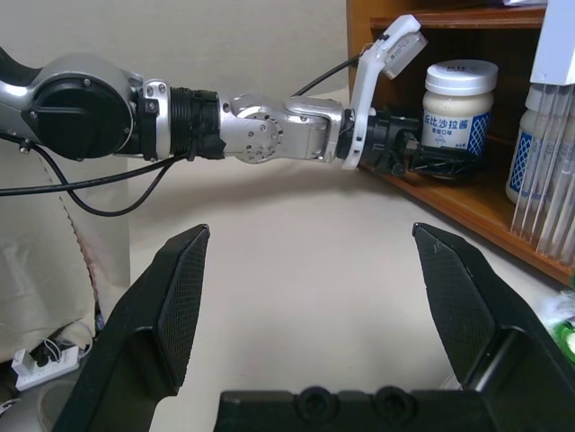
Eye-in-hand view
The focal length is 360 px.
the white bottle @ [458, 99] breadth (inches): 2.1
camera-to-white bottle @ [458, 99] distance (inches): 11.2
